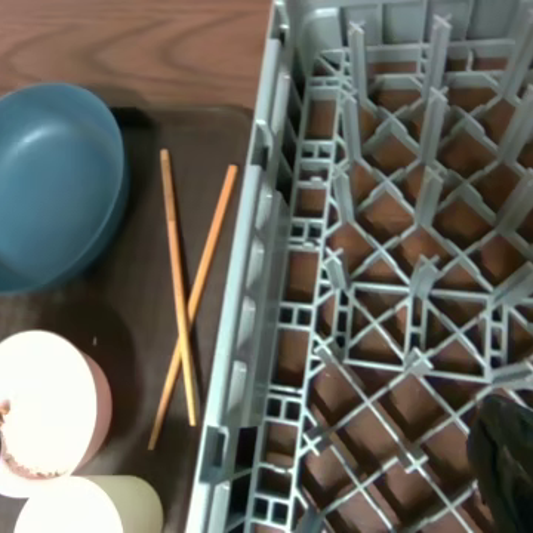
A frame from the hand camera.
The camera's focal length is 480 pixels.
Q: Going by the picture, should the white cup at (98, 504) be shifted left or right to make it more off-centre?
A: left
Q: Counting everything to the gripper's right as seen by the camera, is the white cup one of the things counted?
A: no
